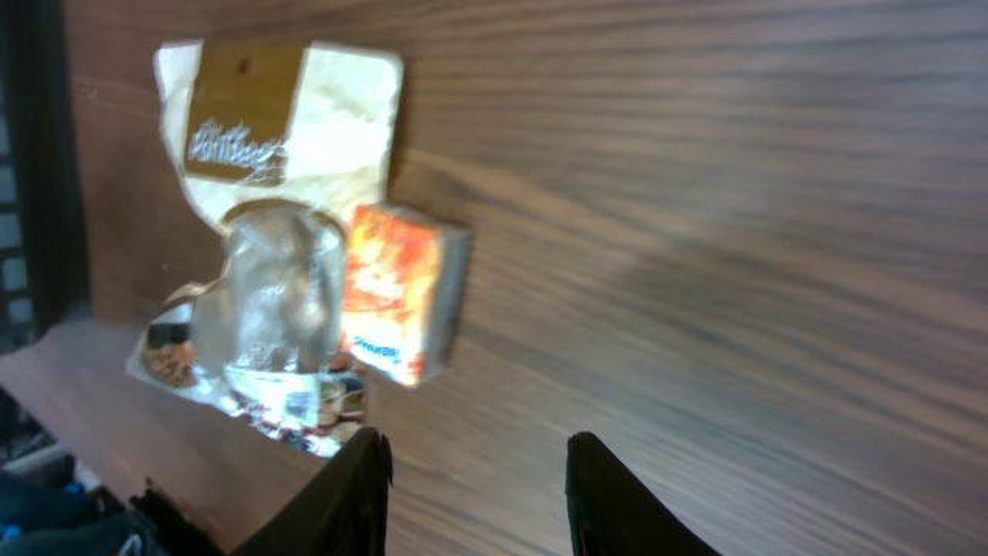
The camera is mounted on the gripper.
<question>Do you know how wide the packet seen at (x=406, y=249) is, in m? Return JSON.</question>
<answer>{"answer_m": 0.053}</answer>
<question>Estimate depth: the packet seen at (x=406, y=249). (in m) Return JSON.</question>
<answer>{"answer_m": 0.215}</answer>
